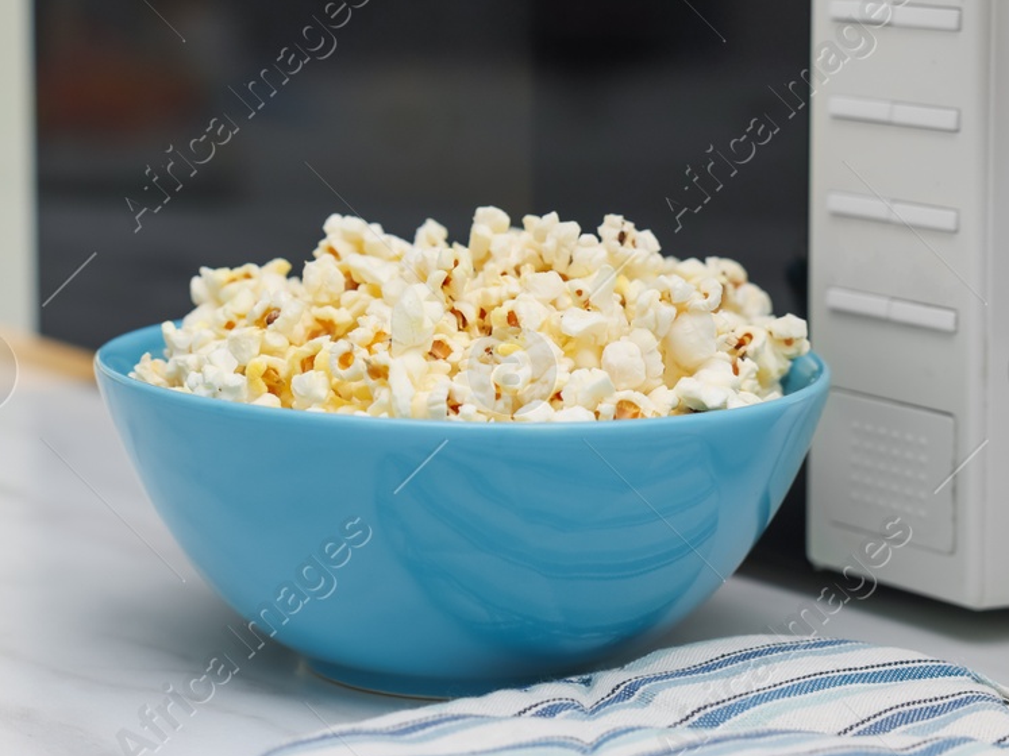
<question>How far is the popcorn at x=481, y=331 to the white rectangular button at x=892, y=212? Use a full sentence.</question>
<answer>The distance of the popcorn at x=481, y=331 from the white rectangular button at x=892, y=212 is about 13 cm.</answer>
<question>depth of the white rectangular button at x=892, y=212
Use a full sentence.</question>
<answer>From the lens, the white rectangular button at x=892, y=212 is about 89 cm away.</answer>
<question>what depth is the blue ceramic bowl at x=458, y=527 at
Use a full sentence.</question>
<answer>Relative to the camera, the blue ceramic bowl at x=458, y=527 sits at a depth of 80 cm.</answer>
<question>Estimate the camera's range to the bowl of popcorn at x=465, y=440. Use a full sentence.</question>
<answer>In camera coordinates, the bowl of popcorn at x=465, y=440 has a depth of 79 cm.</answer>
